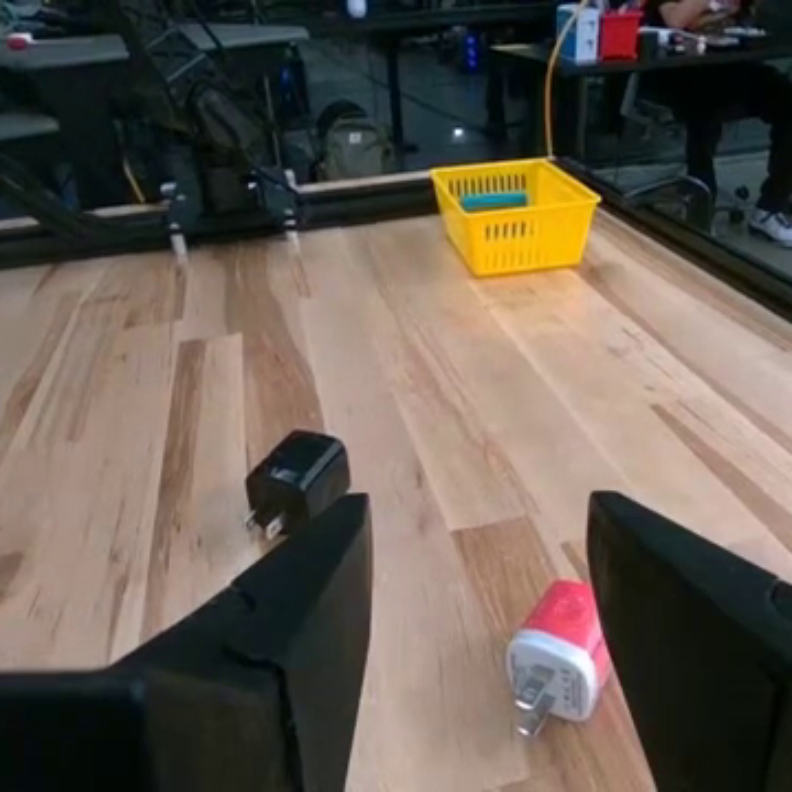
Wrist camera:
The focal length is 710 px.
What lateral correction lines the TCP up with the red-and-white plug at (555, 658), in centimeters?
right 3.1
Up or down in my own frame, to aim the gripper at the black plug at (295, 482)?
down
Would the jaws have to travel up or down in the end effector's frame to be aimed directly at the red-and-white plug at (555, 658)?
down
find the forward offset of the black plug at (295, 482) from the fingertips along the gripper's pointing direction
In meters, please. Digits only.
0.180
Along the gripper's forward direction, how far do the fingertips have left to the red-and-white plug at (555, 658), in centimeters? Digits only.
8.2
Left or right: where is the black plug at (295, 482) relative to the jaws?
left
